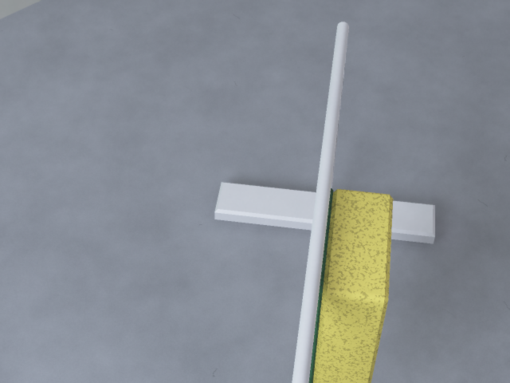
Prompt: Distance of the sponge at (352, 287) from the lens? I need it in cm.
Response: 40.1 cm

Prompt: Distance of point (487, 36) from the lens? I need it in cm.
Response: 78.3 cm

Prompt: Distance of point (386, 363) from the lens? I need it in cm.
Response: 56.7 cm

Prompt: Distance of point (401, 228) from the lens? I need it in cm.
Response: 62.4 cm

Prompt: Distance of point (468, 274) from the lens? I need it in cm.
Response: 61.3 cm

Prompt: Distance of point (117, 218) from the lens? I need it in cm.
Response: 64.6 cm

Prompt: How far from the camera would you say point (313, 58) is? I need it in cm.
Response: 76.3 cm

Prompt: Find the distance between point (151, 109) and the camera. I need it in cm.
Response: 72.1 cm

